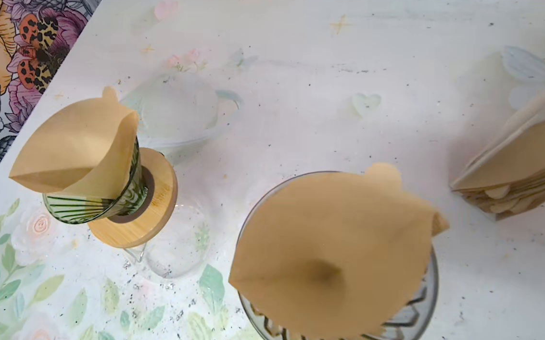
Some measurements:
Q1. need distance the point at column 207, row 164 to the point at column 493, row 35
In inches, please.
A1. 14.8

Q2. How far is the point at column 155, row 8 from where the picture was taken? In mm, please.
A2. 630

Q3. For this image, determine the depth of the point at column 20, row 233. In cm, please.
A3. 45.0

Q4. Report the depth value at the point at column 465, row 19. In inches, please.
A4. 18.8

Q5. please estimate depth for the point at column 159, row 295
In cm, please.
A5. 37.3

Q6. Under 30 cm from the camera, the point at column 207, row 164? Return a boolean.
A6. False

